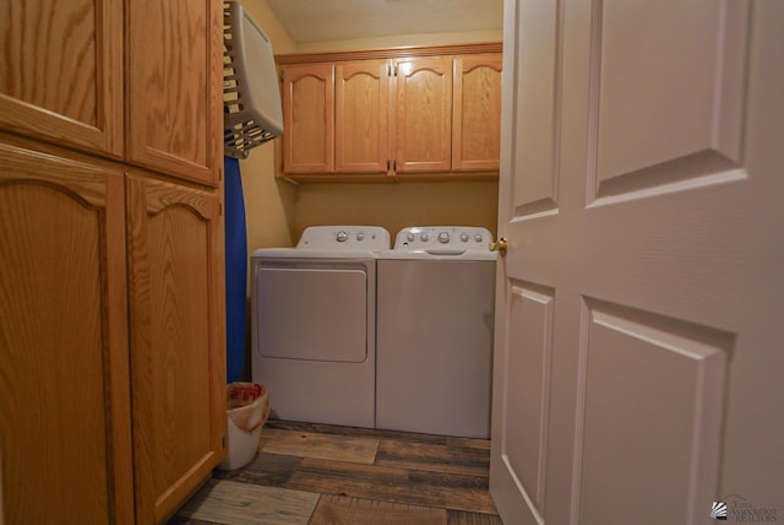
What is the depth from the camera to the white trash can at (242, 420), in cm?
130.2
